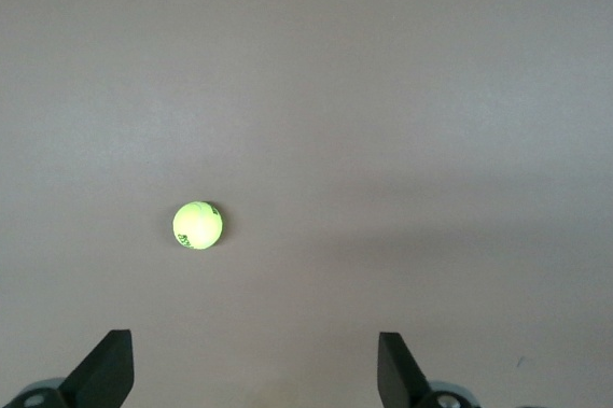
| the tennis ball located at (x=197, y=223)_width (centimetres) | 7 |
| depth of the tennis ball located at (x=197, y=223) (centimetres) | 58 |
